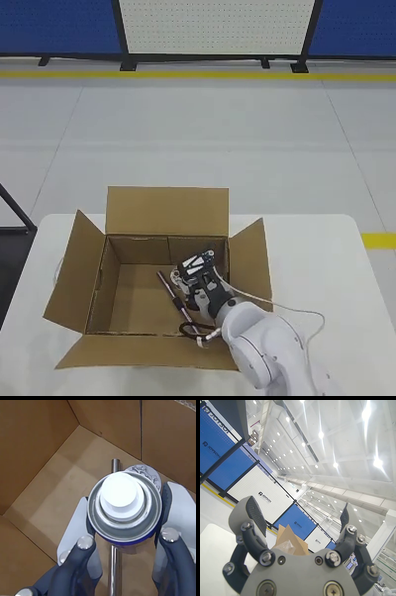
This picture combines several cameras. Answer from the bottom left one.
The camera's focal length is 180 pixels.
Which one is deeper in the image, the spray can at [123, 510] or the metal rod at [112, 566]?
The metal rod
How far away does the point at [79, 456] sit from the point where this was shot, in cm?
33.2 centimetres
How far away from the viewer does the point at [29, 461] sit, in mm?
311 millimetres
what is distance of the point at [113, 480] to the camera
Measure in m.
0.093 metres
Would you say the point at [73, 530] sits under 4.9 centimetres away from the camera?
No
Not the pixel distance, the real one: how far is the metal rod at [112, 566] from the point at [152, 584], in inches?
2.4 inches
